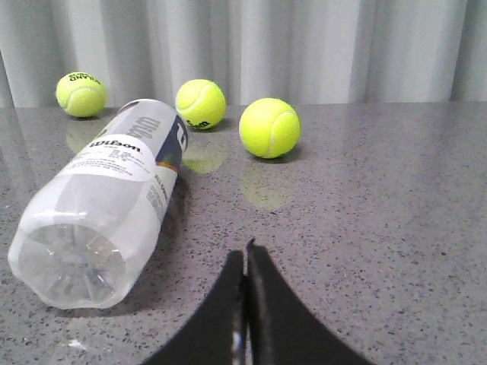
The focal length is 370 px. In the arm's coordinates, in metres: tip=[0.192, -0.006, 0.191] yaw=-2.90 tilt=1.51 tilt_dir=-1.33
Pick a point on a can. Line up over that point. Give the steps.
Can: at (107, 201)
Going straight down, the gripper lands: below the image
Error right in the image ≈ -0.077 m
Error up in the image ≈ 0.091 m
Image right, in the arm's axes = (cos(yaw), sin(yaw)) = (cos(-2.90), sin(-2.90)) = (-0.971, -0.239)
Image up, in the arm's axes = (-sin(yaw), cos(yaw)) = (0.239, -0.971)
Move = error right × image right + error up × image up = -0.077 × (-0.971, -0.239) + 0.091 × (0.239, -0.971) = (0.097, -0.070) m
Goal = tip + move = (0.192, -0.006) + (0.097, -0.070) = (0.289, -0.076) m
Length of the move = √(0.097² + (-0.070)²) = 0.120 m
Lined up before the move (within 0.02 m)? 0.120 ≥ 0.02, so no
